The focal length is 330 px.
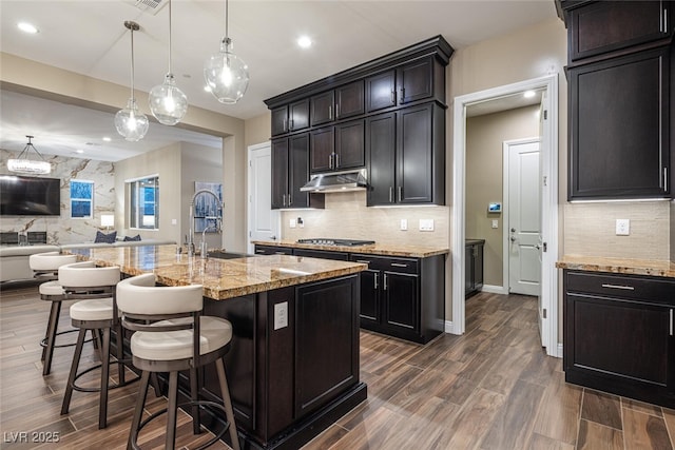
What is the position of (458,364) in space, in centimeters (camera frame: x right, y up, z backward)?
(102, -117, -281)

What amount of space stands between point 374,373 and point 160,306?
184 centimetres

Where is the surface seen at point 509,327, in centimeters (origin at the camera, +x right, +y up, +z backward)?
(193, -115, -373)

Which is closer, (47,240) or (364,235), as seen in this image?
(364,235)

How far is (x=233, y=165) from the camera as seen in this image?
233 inches

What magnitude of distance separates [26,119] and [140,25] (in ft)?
15.7

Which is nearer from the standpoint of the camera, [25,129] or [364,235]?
[364,235]

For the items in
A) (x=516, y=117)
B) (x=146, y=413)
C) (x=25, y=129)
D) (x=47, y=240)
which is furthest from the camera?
(x=47, y=240)

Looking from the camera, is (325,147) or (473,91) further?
(325,147)

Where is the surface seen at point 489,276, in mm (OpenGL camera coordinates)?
(2526, -857, -5527)

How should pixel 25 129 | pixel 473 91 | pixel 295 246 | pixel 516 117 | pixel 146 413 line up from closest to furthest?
1. pixel 146 413
2. pixel 473 91
3. pixel 295 246
4. pixel 516 117
5. pixel 25 129

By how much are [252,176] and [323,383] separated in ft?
14.7

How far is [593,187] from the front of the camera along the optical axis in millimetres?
2500

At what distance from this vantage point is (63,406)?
2100 millimetres

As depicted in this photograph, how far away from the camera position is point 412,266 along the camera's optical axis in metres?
3.18

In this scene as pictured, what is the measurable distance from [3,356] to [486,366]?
167 inches

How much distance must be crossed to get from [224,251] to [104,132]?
5678 mm

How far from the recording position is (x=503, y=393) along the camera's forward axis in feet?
7.65

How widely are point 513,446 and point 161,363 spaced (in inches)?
72.5

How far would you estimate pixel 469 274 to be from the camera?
504 centimetres

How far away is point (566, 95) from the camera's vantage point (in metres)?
2.84

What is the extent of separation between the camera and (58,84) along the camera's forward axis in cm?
397

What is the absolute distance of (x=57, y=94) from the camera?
399 centimetres
